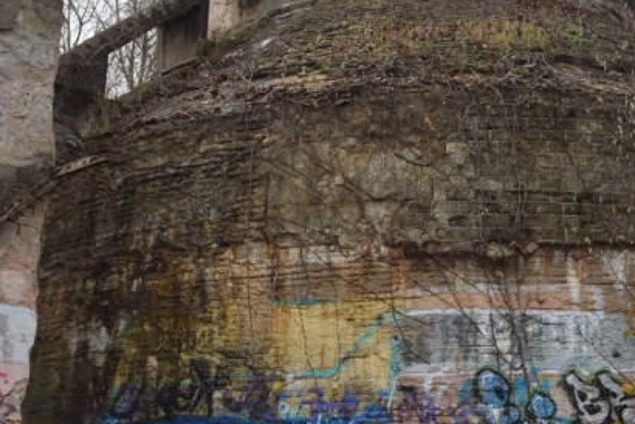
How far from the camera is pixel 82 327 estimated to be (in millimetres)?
10088

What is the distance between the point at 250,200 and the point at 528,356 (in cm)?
311

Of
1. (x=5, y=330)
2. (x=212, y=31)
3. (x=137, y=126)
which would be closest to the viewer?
(x=5, y=330)

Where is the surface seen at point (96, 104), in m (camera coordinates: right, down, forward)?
(-2.61, -1.27, 11.62)

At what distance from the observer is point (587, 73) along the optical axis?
10.5m

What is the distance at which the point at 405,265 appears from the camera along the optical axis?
9.06 meters

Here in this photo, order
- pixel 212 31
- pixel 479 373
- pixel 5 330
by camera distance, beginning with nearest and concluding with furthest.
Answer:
1. pixel 5 330
2. pixel 479 373
3. pixel 212 31

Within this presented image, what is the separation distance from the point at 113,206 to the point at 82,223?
1.42 feet

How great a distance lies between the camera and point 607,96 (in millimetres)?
9787

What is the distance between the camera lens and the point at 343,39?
37.0 ft

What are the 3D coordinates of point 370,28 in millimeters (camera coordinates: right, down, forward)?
(640, -2181, 11541)

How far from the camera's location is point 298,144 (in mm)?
9740

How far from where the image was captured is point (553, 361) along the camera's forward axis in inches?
340

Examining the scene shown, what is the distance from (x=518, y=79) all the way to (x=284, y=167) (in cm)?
256

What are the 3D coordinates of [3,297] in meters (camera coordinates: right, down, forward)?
(-2.18, 0.60, 6.83)

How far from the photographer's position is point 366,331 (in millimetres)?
8901

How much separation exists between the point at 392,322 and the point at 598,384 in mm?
1937

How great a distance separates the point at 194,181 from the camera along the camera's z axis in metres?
10.0

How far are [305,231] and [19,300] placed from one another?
3156 mm

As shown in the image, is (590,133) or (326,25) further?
(326,25)

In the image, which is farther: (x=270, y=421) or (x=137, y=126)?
(x=137, y=126)

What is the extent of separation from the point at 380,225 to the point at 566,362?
7.03ft
